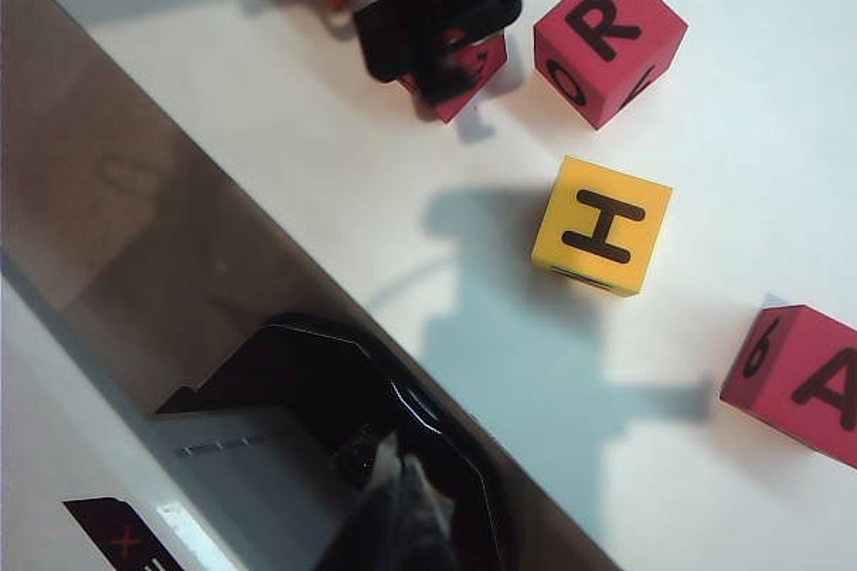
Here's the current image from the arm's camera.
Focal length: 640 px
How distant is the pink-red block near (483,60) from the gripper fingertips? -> 26.5 cm.
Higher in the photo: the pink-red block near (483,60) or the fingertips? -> The pink-red block near (483,60).
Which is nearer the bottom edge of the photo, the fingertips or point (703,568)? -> Point (703,568).
